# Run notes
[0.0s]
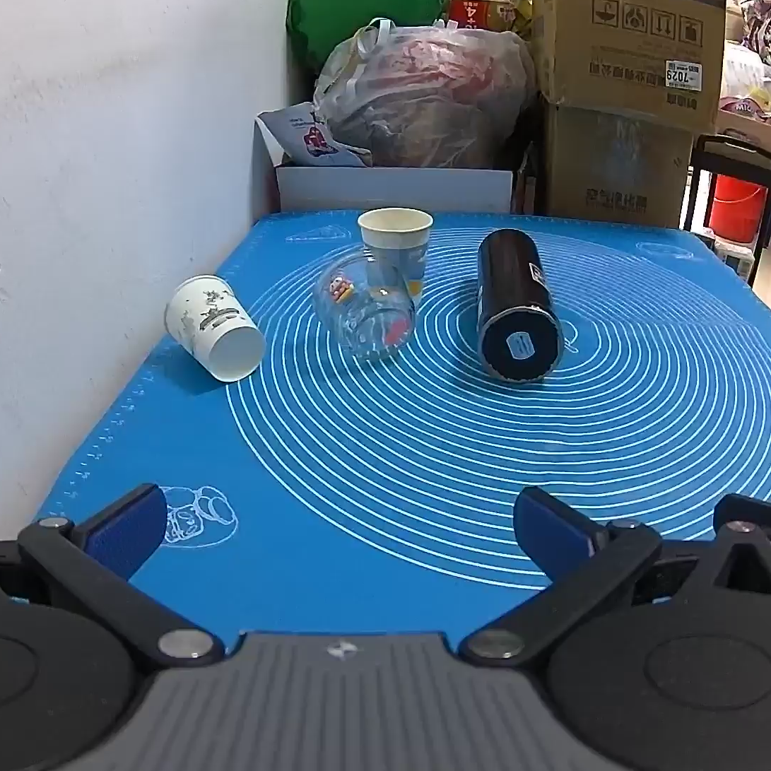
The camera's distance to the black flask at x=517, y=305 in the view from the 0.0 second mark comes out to 36.8cm.
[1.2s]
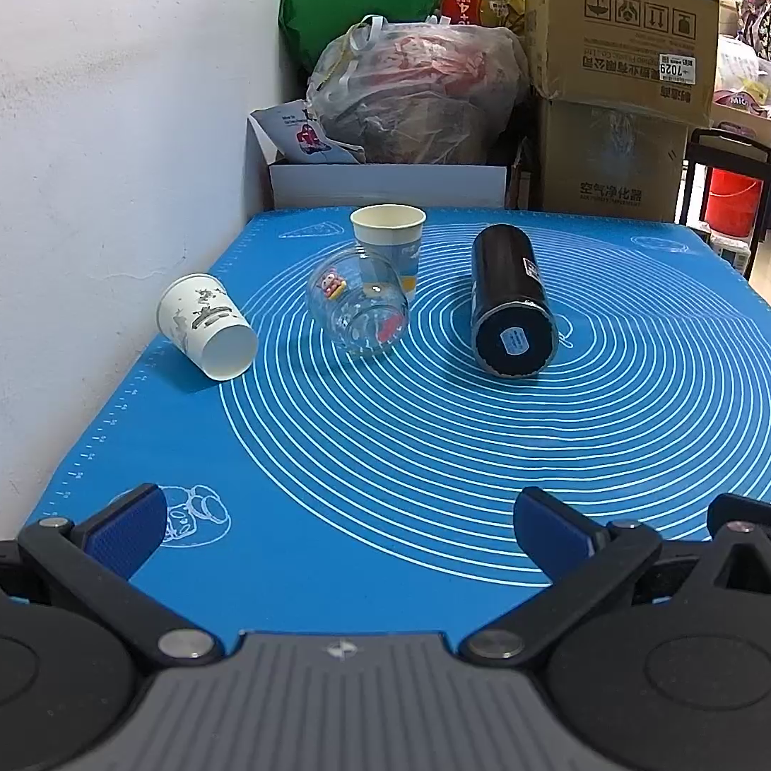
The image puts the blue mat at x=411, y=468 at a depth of 32.8cm.
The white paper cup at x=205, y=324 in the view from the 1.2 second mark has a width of 5.7cm.
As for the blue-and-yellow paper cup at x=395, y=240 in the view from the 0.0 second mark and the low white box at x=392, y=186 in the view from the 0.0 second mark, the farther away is the low white box.
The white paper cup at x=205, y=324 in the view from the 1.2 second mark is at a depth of 39.4cm.
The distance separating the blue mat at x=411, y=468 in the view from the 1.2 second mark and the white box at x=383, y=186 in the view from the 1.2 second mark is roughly 53.5cm.
